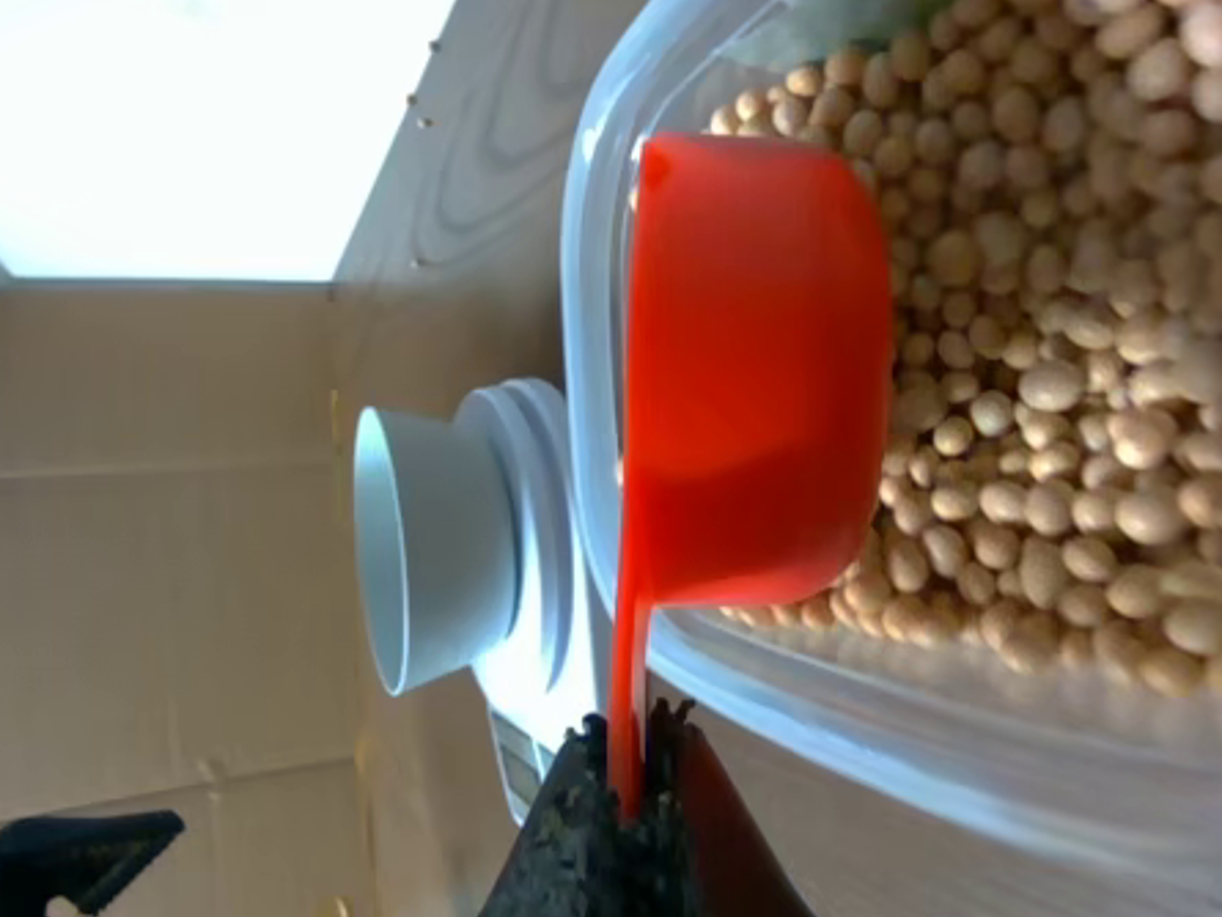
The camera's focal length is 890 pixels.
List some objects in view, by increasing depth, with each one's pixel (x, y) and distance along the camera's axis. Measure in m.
- round beige bead: [1146, 437]; 0.099 m
- round beige bead: [1149, 517]; 0.100 m
- round beige bead: [1094, 509]; 0.106 m
- round beige bead: [1047, 506]; 0.110 m
- round beige bead: [1042, 575]; 0.111 m
- round beige bead: [943, 547]; 0.125 m
- round beige bead: [869, 591]; 0.135 m
- round beige bead: [847, 67]; 0.136 m
- white cup: [437, 566]; 0.324 m

